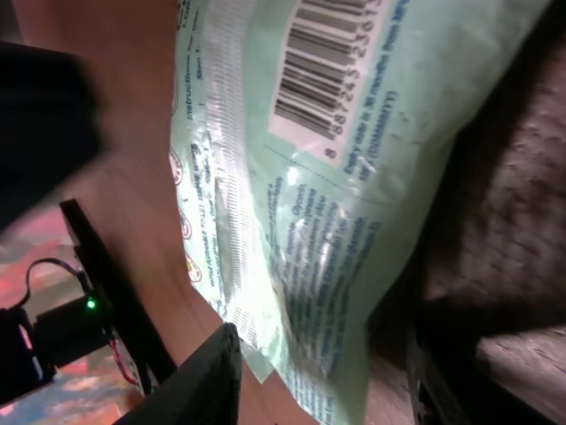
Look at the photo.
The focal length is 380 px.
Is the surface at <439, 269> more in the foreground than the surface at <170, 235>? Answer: Yep.
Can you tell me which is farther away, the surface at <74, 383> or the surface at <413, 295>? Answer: The surface at <74, 383>.
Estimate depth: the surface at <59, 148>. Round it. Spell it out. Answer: Nine centimetres.
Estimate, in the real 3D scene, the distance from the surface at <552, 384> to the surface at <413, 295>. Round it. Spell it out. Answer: Three centimetres.
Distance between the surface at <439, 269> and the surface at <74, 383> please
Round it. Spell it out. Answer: One hundred fifty-seven centimetres.
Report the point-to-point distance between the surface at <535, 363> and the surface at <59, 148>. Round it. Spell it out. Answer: Eleven centimetres.
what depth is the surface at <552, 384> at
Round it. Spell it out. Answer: Seven centimetres.
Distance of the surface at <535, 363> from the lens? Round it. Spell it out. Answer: Seven centimetres.
